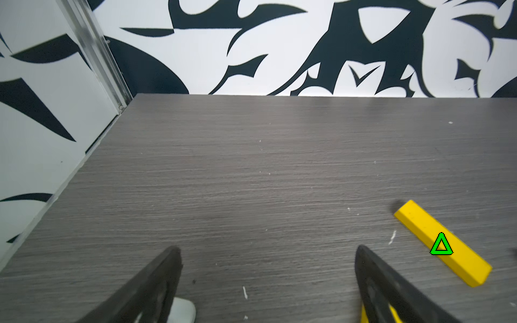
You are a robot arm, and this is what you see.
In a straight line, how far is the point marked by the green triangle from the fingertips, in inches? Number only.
9.3
